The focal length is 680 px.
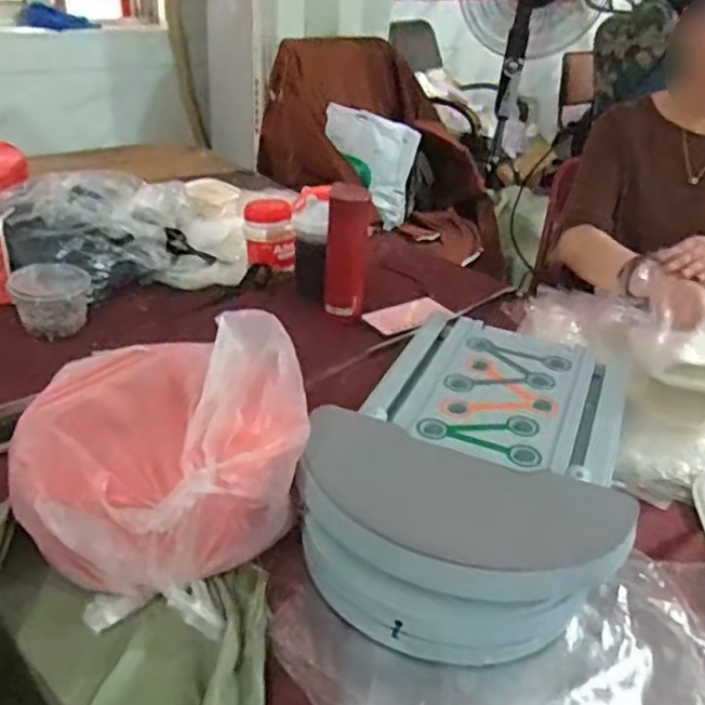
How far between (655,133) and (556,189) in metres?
0.211

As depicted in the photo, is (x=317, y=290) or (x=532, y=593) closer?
(x=532, y=593)

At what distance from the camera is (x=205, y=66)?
2128 mm

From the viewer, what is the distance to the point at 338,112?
1.904m

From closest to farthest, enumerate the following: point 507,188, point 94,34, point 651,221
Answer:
point 651,221 < point 94,34 < point 507,188

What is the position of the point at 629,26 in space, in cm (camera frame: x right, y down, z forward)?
(95.3, -112.0, 232.1)

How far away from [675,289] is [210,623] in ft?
2.448

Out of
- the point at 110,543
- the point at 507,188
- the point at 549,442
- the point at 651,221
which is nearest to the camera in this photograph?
the point at 110,543

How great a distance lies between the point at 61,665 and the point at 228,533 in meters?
0.174

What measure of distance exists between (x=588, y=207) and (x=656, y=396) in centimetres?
45.5

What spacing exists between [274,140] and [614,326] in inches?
50.23

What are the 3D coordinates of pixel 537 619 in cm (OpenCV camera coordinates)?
(16.2, 23.3, 59.0)

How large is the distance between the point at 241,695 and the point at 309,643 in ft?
0.245

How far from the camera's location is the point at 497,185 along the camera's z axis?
243.2 cm

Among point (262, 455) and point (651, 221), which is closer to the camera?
point (262, 455)

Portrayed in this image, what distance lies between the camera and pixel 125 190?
1177 mm

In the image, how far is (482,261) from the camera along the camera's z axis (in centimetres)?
204.6

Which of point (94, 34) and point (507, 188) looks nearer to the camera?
point (94, 34)

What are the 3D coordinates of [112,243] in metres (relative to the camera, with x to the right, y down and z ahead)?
(-0.383, -0.174, 1.080)

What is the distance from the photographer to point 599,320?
3.444 ft

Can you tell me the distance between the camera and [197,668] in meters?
0.567

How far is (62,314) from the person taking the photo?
0.977 metres

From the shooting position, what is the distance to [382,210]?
188.4cm
